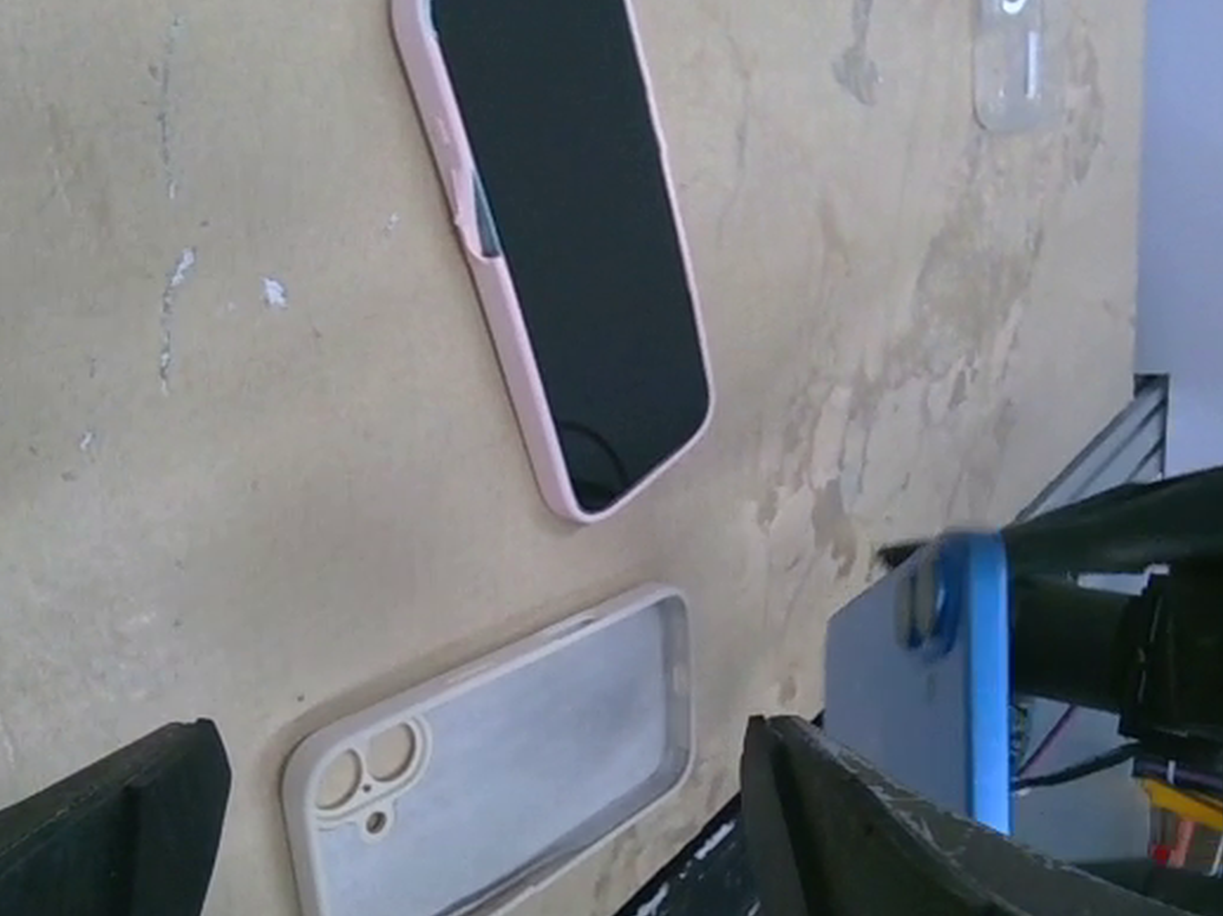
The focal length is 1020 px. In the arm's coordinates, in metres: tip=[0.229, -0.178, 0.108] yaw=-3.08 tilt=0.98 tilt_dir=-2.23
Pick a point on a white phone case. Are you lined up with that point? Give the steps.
White phone case: at (471, 782)
Where the gripper would land if lowered straight down: (172, 627)
Offset right in the image ≈ 0.088 m
Offset up in the image ≈ -0.059 m
Image right, in the arm's axes = (cos(yaw), sin(yaw)) = (cos(-3.08), sin(-3.08)) = (-0.998, -0.062)
Image up, in the arm's axes = (-sin(yaw), cos(yaw)) = (0.062, -0.998)
Move = offset right × image right + offset up × image up = 0.088 × (-0.998, -0.062) + (-0.059) × (0.062, -0.998) = (-0.091, 0.053) m
Target = tip + move = (0.229, -0.178) + (-0.091, 0.053) = (0.138, -0.125) m
Distance to move = √((-0.091)² + 0.053²) = 0.105 m
Lined up (within 0.02 m)? 0.105 ≥ 0.02, so no
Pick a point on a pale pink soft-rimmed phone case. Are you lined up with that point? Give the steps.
Pale pink soft-rimmed phone case: at (416, 38)
Where the gripper would land if lowered straight down: (172, 627)
Offset right in the image ≈ 0.060 m
Offset up in the image ≈ 0.132 m
Image right, in the arm's axes = (cos(yaw), sin(yaw)) = (cos(-3.08), sin(-3.08)) = (-0.998, -0.062)
Image up, in the arm's axes = (-sin(yaw), cos(yaw)) = (0.062, -0.998)
Move = offset right × image right + offset up × image up = 0.060 × (-0.998, -0.062) + 0.132 × (0.062, -0.998) = (-0.052, -0.135) m
Target = tip + move = (0.229, -0.178) + (-0.052, -0.135) = (0.177, -0.313) m
Distance to move = √((-0.052)² + (-0.135)²) = 0.145 m
Lined up (within 0.02 m)? 0.145 ≥ 0.02, so no
